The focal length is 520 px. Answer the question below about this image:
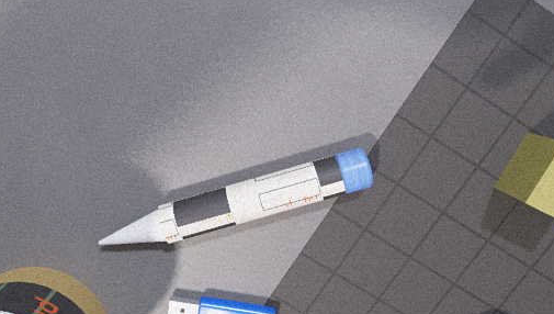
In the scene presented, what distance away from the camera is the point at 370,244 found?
20.5 centimetres

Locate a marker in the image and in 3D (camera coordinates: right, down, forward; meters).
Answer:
(250, 200), at (-0.009, 0.015, 0.184)

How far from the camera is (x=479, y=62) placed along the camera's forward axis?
0.20 m

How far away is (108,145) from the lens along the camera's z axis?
0.19 meters

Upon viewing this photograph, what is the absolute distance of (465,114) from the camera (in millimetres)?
198

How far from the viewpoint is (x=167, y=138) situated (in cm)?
19.4

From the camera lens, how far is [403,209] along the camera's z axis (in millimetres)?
203
